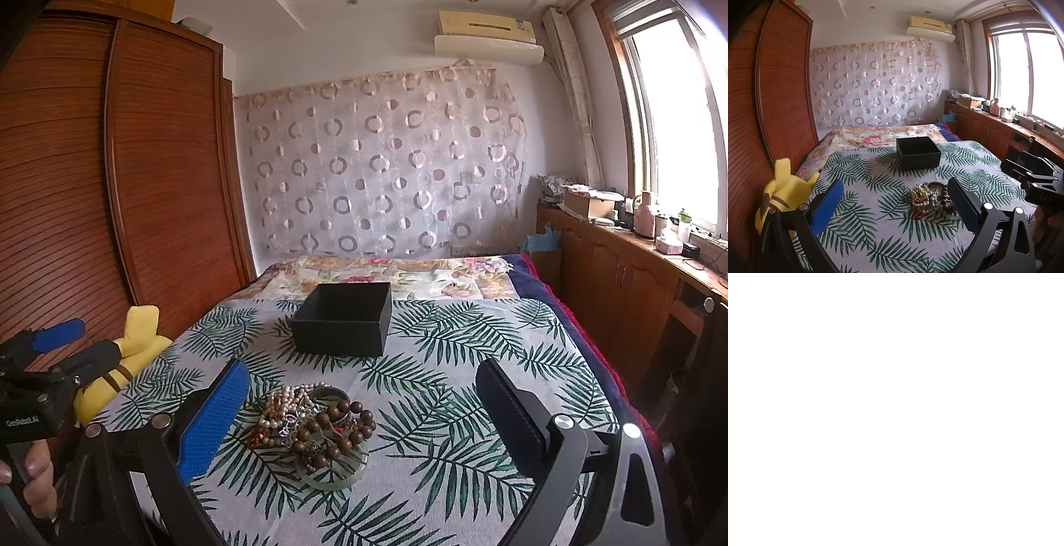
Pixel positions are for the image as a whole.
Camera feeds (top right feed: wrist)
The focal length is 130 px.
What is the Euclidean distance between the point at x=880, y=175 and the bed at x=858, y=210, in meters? 0.14 metres
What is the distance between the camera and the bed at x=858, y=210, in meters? 0.26 metres
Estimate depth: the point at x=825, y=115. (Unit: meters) 2.03 metres
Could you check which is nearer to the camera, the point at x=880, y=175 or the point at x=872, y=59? the point at x=880, y=175
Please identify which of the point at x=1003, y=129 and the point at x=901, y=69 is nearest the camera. the point at x=1003, y=129
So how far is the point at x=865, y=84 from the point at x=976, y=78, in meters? 1.95 metres
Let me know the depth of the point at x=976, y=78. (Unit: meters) 1.74 metres
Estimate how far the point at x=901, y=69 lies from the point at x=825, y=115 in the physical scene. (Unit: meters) 1.54 metres
